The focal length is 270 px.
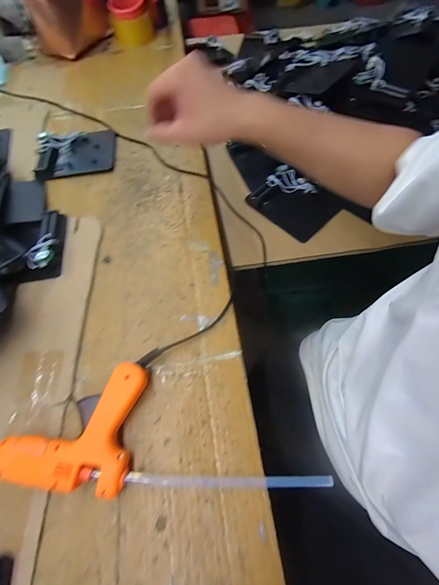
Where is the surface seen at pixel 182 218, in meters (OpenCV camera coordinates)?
(-0.056, -0.112, 0.403)

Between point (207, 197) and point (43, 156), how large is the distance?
0.298 metres

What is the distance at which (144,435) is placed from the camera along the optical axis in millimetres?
269

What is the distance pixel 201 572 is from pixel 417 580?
26.4cm

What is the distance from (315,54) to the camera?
54.3 centimetres

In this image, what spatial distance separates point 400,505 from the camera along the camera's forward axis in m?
0.260

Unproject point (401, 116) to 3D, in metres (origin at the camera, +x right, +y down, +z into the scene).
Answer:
(0.338, -0.327, 0.497)

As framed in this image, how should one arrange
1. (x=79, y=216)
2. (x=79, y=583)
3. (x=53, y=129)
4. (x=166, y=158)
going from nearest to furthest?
(x=79, y=583) < (x=79, y=216) < (x=166, y=158) < (x=53, y=129)

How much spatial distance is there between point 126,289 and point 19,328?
13.2cm

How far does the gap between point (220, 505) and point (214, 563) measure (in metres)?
0.039

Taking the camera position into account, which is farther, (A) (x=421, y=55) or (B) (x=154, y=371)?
(A) (x=421, y=55)

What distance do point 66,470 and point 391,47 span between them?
820 mm

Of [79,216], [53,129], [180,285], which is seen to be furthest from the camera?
[53,129]

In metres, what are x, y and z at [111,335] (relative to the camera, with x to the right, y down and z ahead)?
(-0.129, 0.052, 0.320)

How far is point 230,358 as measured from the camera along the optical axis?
30.3 cm

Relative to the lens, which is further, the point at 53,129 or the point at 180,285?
the point at 53,129

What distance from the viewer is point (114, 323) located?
32.8 cm

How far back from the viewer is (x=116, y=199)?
1.391ft

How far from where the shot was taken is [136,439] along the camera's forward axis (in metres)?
0.267

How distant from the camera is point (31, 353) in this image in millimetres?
311

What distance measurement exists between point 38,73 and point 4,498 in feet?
2.782

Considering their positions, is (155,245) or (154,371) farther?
(155,245)

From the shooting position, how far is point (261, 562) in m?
0.223
